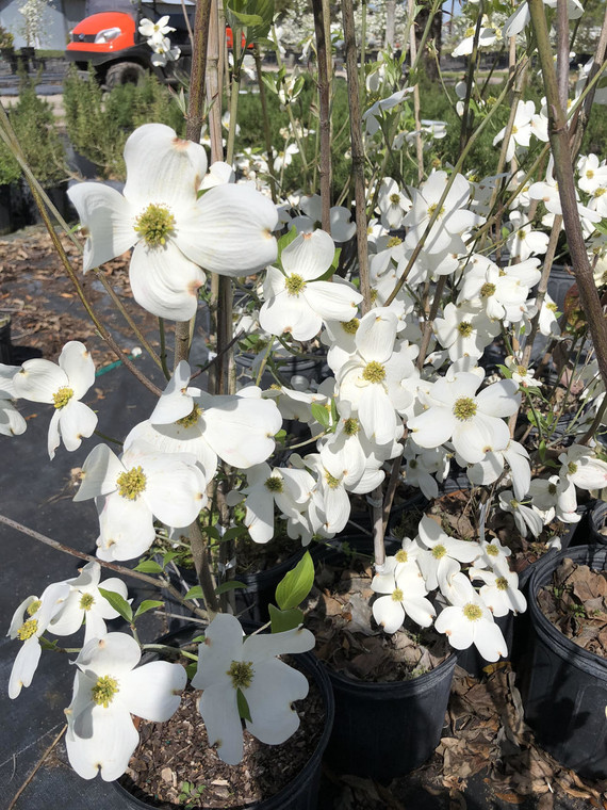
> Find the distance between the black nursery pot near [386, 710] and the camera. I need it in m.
about 1.159 m
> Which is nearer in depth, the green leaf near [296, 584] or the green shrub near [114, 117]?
the green leaf
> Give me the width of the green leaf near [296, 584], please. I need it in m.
about 0.026 m
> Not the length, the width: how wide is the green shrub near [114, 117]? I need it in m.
about 0.528 m
